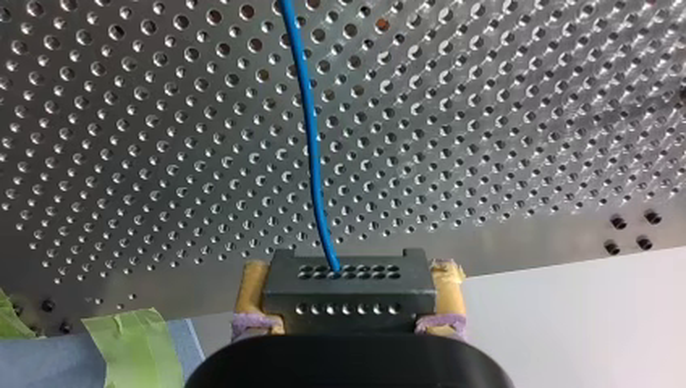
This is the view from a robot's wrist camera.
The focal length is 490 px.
Q: Tell me how far into the scene the surface at [112, 356] sits, measured from the camera. I need it in centimeters. Answer in JSON.
A: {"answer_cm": 46.5}
Q: How far away from the viewer does the surface at [592, 18] sit in centimeters? Answer in JSON.
A: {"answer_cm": 30.5}
Q: What's the difference between how far the surface at [5, 327] is and how far the surface at [83, 78] is from the camera in centimeters? Answer in JSON.
A: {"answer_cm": 11.4}
Q: Guess how far the surface at [188, 322] is from the lens. I need it in centimeters. Answer in JSON.
A: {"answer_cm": 47.7}
